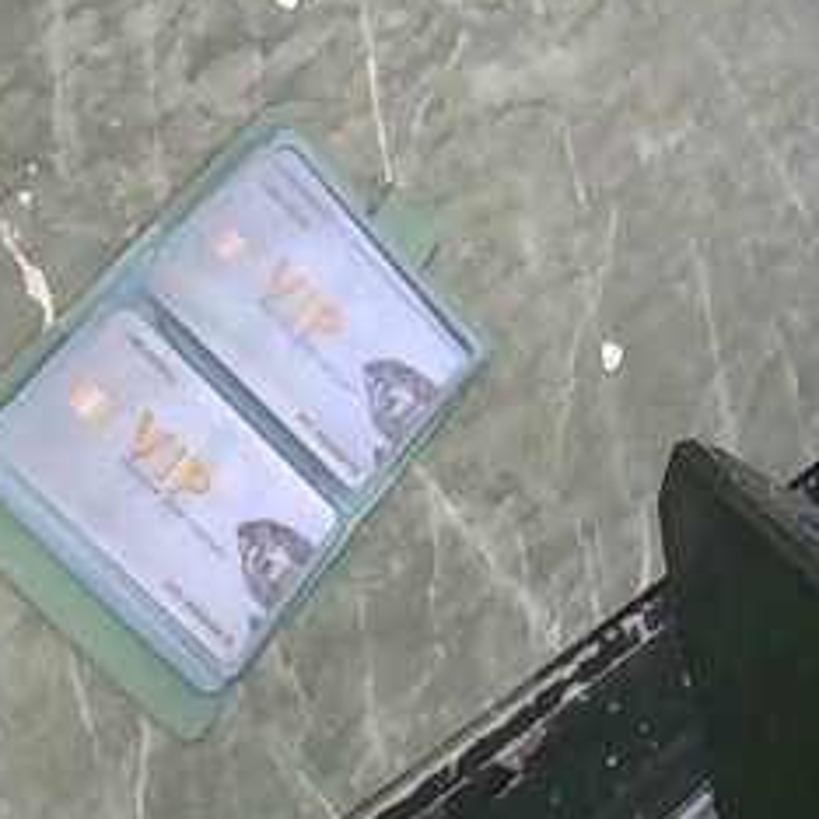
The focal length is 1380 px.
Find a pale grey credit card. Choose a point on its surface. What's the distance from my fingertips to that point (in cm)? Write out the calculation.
Where the fingertips would meet: at (357, 476), depth ≈ 14.9 cm
Pale grey credit card: at (274, 278), depth ≈ 39.4 cm
Forward = object depth - fingertip depth = 39.4 - 14.9 = 24.5 cm
Right of the fingertips ≈ -2.2 cm
Down from the fingertips ≈ -2.6 cm
Total distance = √(forward² + right² + down²) = √(24.5² + (-2.2)² + (-2.6)²) = 24.7 cm
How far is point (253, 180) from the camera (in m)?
0.40
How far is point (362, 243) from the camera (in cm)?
40.9
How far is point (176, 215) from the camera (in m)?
0.40
